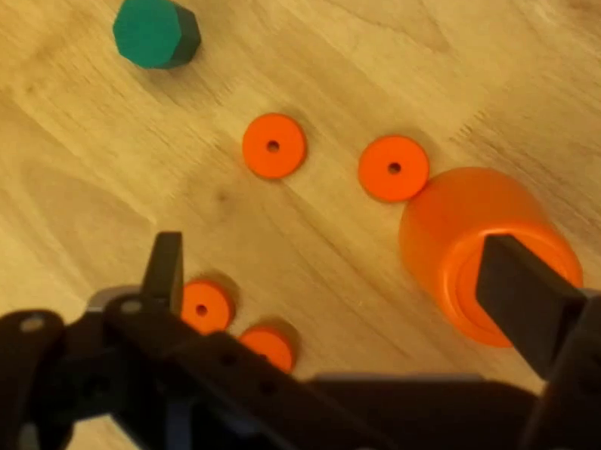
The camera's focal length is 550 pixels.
Moving the upturned orange cup @ [453, 245] horizontally to reach the green prism @ [147, 29]: right or left?
Answer: Left.
Would you say the green prism @ [147, 29] is narrower than 80 mm? (yes/no)
Answer: Yes.
As the frame is displayed, does the upturned orange cup @ [453, 245] sit down or up from the green prism @ [147, 29]?
Answer: Down.
